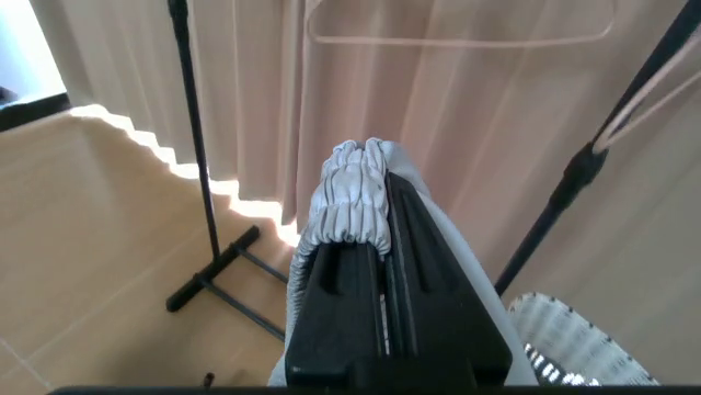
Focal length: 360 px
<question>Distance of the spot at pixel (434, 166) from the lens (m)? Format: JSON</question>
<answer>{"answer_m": 0.923}</answer>
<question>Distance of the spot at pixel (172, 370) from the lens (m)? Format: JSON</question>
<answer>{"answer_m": 0.889}</answer>
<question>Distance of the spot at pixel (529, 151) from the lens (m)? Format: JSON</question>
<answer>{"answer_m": 0.807}</answer>
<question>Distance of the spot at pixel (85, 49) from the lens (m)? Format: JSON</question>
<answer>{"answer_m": 1.154}</answer>
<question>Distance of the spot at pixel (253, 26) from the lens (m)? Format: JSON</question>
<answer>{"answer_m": 0.852}</answer>
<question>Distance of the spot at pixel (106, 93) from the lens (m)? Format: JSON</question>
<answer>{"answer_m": 1.263}</answer>
